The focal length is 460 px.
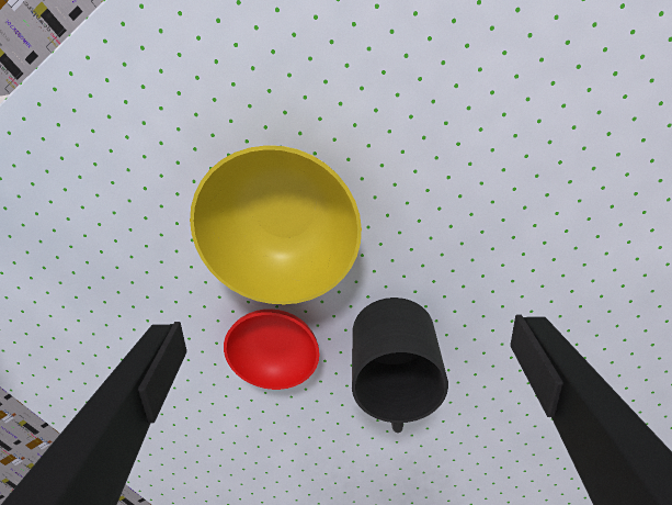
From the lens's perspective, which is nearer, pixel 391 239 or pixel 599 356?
pixel 391 239

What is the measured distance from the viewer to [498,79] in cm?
34.4

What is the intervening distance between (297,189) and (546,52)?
21.4 cm

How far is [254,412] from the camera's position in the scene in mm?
506

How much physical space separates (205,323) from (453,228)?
25.6cm

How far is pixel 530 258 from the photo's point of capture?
1.341 ft

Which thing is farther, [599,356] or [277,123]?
[599,356]

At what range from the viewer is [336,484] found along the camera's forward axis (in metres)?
0.553

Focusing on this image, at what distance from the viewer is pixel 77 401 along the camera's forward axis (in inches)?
20.05

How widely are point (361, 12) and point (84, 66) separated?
0.706 ft

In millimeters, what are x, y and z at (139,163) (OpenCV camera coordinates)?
(-166, -75, 384)

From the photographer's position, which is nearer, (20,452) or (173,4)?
(173,4)

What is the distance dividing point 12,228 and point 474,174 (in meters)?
0.415

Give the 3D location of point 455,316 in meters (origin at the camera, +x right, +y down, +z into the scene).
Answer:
(0.115, 0.062, 0.439)

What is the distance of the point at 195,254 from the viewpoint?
1.379 feet

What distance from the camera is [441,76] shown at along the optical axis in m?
0.345

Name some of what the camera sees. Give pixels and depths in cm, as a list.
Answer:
- bowl [275,224]: 40.0 cm
- mug [397,374]: 44.9 cm

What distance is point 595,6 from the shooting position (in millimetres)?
320
